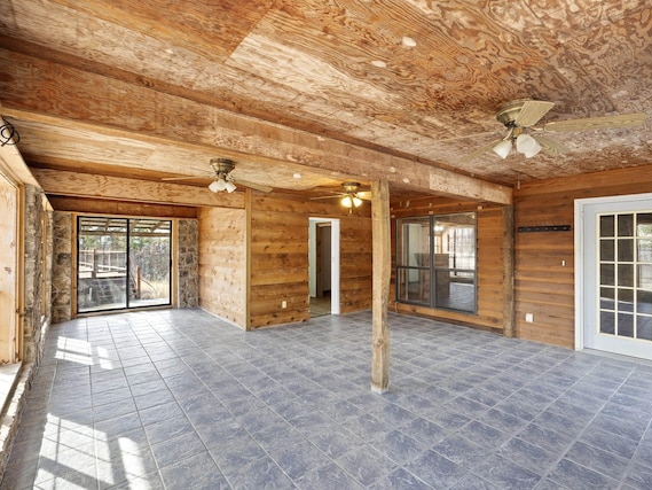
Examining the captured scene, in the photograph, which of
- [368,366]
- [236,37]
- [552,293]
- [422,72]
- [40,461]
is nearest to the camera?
[236,37]

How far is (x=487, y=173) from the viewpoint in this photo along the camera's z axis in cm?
441

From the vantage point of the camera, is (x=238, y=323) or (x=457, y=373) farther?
(x=238, y=323)

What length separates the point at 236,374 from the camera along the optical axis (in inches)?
147

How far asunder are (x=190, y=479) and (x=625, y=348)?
5.23m

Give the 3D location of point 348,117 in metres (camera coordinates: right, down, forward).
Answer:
(0.17, -0.95, 2.46)

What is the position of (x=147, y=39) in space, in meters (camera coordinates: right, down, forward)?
(-0.82, -0.94, 1.51)

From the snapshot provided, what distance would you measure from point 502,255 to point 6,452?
610 cm

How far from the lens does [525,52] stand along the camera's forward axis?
5.34 feet

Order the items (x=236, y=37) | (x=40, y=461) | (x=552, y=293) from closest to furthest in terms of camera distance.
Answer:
(x=236, y=37)
(x=40, y=461)
(x=552, y=293)

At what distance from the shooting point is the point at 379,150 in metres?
3.23

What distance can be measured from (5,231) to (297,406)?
325cm

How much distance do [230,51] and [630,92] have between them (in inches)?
95.3

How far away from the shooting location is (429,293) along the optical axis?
6.51m

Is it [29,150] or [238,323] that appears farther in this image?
[238,323]

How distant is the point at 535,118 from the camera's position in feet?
6.55

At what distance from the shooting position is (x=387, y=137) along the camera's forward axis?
9.49 ft

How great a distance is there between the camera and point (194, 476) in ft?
6.92

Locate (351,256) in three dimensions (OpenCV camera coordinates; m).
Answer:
(0.56, 0.26, 7.29)

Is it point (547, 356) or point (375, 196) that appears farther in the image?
point (547, 356)

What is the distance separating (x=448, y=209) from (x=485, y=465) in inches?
183

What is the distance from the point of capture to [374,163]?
3.19 meters

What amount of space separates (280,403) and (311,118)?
2508 mm
